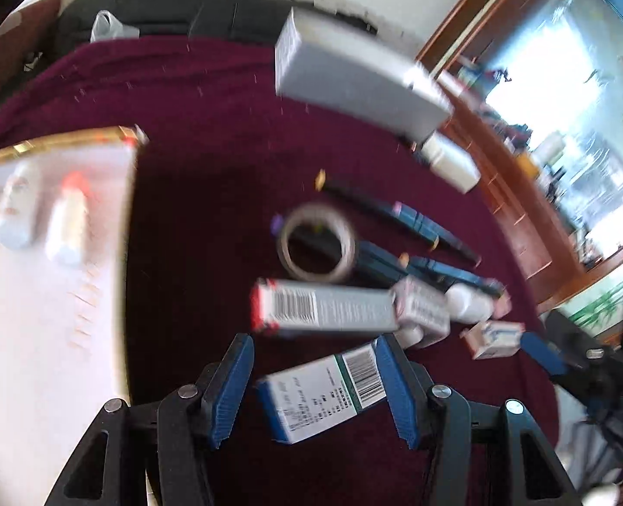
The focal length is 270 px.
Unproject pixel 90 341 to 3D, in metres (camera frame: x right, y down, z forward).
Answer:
(-0.127, 0.048, 0.107)

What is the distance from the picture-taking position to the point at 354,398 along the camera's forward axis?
0.125 metres

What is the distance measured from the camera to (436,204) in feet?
1.143

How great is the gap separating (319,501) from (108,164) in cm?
27.5

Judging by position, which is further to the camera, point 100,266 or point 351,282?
point 351,282

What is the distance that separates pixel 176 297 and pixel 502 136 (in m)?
1.249

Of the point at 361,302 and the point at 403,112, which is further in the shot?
the point at 403,112

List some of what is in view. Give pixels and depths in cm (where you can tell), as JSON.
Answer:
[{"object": "white pill bottle", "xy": [14, 215]}, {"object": "barcoded carton", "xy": [324, 395], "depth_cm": 12.0}, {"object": "gold-rimmed box", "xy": [42, 146]}]

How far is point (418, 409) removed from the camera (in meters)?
0.065

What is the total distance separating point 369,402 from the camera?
0.127m

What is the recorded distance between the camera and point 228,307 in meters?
0.158

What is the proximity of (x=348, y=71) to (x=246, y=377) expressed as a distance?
0.368 meters

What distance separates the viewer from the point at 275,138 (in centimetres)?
27.1

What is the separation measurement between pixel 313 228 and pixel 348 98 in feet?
0.891

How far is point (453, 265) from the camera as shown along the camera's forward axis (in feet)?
0.941

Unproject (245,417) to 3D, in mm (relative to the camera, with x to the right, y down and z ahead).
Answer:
(-37, 92, 127)

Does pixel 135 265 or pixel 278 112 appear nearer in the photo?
pixel 135 265

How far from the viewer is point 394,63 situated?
1.416 feet
